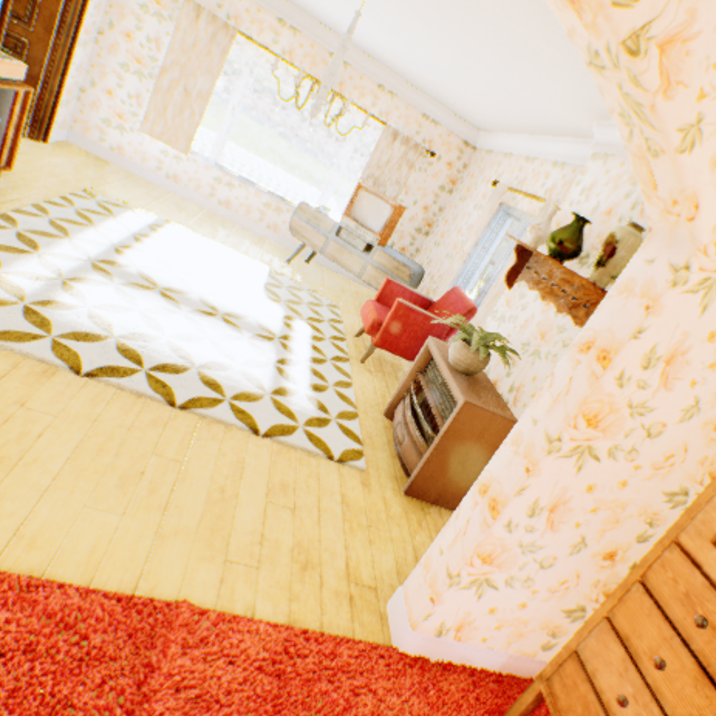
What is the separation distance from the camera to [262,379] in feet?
13.8

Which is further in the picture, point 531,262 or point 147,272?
point 147,272

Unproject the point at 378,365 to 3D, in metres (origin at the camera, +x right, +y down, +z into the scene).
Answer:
(0.27, 0.09, 5.85)

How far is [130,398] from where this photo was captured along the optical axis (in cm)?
329

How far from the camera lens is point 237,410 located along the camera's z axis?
3645mm

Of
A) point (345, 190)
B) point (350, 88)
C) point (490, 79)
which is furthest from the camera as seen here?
point (345, 190)

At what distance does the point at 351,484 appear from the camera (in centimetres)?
356

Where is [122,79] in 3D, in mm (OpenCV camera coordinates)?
(-3277, -3945, 7424)

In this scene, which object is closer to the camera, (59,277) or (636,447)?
(636,447)

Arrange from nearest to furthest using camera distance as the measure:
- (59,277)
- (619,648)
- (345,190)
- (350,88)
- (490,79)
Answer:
(619,648)
(59,277)
(490,79)
(350,88)
(345,190)

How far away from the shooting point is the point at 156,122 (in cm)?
760

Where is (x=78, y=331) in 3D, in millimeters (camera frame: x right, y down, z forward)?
(-1877, -178, 3602)

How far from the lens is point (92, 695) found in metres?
1.79

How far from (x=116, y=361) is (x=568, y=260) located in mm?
3301

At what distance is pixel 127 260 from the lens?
5.00m

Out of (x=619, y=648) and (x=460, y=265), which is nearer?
(x=619, y=648)

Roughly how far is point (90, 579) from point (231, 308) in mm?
3332

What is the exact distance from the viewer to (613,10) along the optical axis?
1363 mm

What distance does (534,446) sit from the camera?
2106 millimetres

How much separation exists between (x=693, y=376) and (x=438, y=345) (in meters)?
2.52

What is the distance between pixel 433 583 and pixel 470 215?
19.2 ft

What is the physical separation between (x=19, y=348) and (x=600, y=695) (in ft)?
11.5

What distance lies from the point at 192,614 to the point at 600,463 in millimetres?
1876
